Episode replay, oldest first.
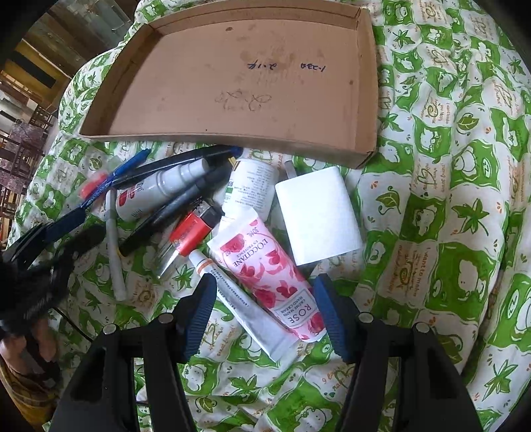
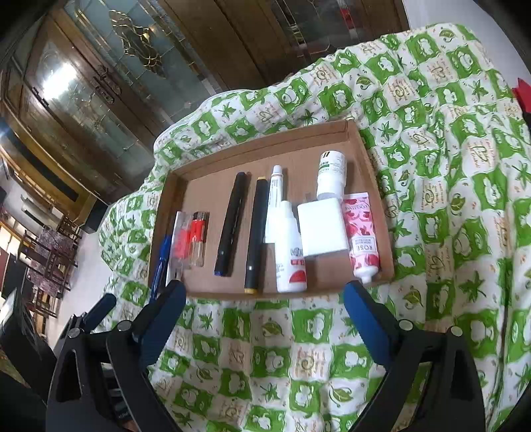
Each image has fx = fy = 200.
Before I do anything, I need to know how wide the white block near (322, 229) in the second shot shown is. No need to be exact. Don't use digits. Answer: forty-five millimetres
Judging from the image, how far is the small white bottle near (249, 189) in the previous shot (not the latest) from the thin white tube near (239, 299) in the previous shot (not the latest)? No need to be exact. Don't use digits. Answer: seventy-six millimetres
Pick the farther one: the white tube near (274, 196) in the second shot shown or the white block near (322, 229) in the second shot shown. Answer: the white tube
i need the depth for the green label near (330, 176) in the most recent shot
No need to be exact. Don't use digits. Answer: two hundred six millimetres
